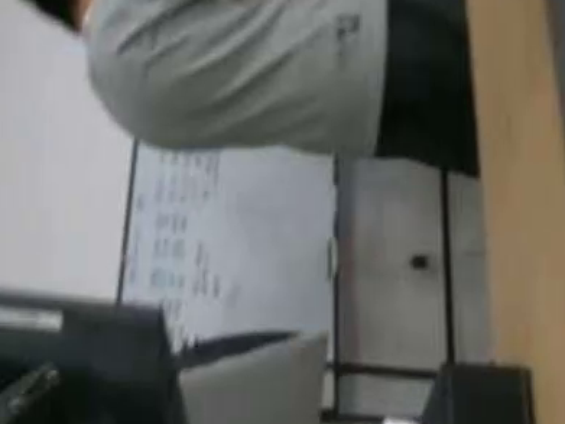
| farther item, pixel <229, 308> vs pixel <382, 112> | pixel <229, 308> |
| pixel <298, 385> / pixel <382, 112> distance | 0.7 m |
| pixel <327, 185> depth | 3.6 m |
| est. distance pixel <153, 13> to pixel <229, 308> | 1.9 m |
